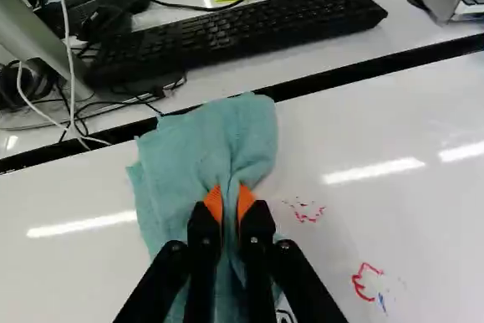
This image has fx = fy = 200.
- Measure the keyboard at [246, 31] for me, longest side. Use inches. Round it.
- approximately 17 in
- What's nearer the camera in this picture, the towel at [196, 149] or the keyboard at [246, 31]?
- the towel
